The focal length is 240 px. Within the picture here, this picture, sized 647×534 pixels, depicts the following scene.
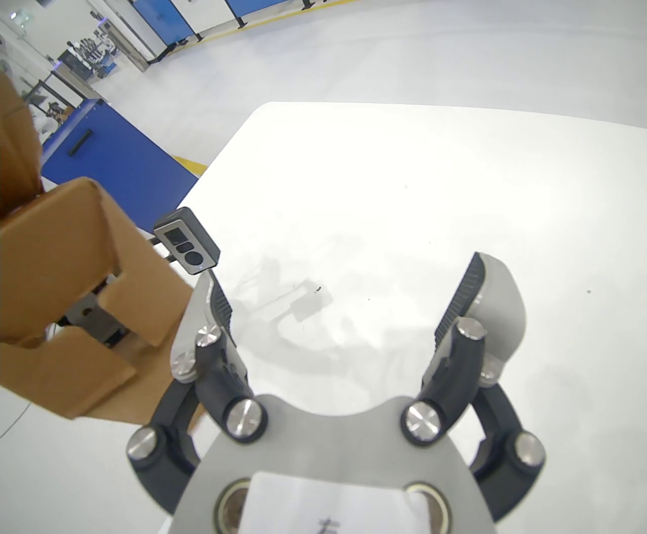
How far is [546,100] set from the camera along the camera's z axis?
115.9 centimetres

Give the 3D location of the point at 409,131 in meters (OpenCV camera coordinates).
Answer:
(0.139, -0.222, 0.429)

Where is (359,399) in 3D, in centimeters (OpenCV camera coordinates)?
(3.2, 16.4, 27.6)

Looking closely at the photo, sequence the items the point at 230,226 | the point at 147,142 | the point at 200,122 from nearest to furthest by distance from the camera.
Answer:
the point at 230,226
the point at 147,142
the point at 200,122

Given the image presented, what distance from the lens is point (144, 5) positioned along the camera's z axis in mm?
3571

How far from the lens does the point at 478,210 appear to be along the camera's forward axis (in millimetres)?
323

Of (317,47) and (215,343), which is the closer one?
(215,343)

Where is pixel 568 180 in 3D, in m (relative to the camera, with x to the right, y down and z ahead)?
(0.300, -0.097, 0.298)

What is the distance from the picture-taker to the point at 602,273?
9.64 inches

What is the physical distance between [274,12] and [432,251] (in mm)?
4842

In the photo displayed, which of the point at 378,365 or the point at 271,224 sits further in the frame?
the point at 271,224

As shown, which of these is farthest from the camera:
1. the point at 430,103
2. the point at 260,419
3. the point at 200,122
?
the point at 200,122

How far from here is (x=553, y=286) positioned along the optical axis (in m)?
0.257

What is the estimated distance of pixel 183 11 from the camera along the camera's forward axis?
3.667 meters

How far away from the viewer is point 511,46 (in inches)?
55.58

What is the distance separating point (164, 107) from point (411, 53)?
336.5 cm

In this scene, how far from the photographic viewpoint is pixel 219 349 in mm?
79

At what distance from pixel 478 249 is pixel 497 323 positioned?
0.262m

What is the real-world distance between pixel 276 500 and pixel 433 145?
17.94 inches

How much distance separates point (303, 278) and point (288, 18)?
13.805 feet

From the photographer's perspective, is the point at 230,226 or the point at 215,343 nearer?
the point at 215,343

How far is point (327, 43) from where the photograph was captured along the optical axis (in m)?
2.277

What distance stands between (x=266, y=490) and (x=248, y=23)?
5332 mm
